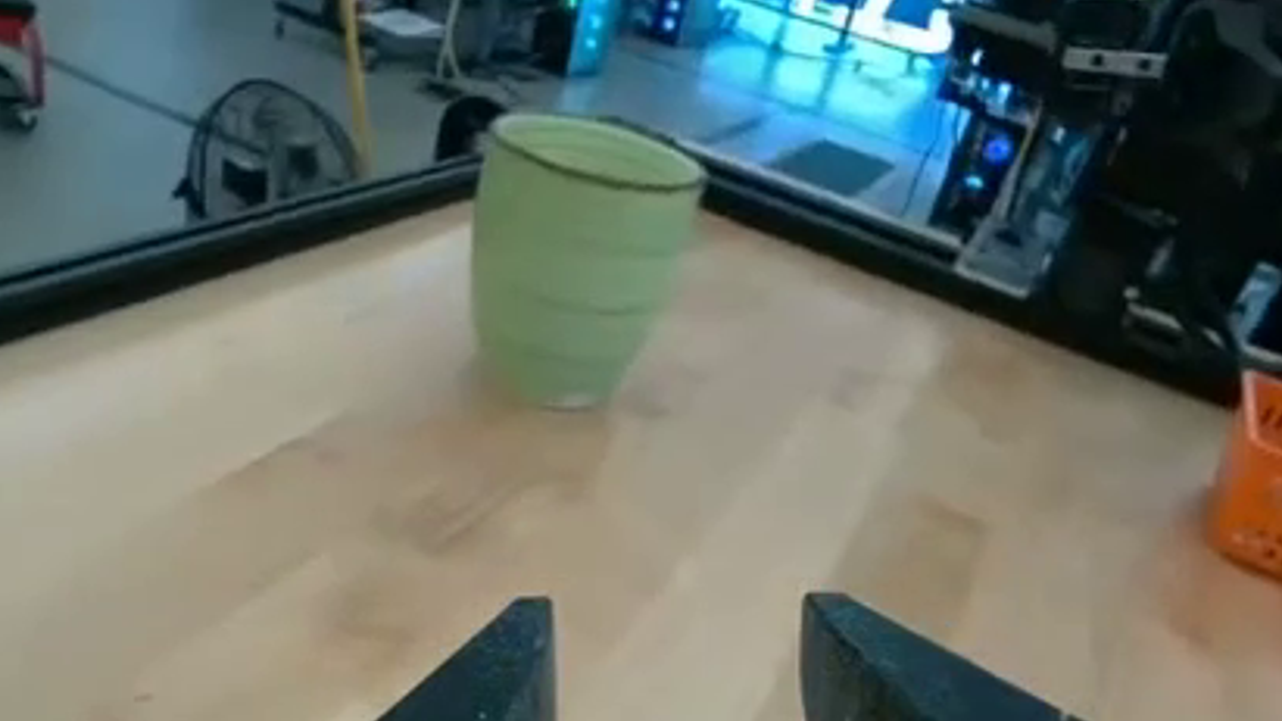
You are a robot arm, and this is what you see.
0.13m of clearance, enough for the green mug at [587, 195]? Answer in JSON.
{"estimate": true}
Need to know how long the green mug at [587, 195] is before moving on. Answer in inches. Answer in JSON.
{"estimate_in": 4.9}
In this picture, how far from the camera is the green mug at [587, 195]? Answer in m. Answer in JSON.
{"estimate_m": 0.367}
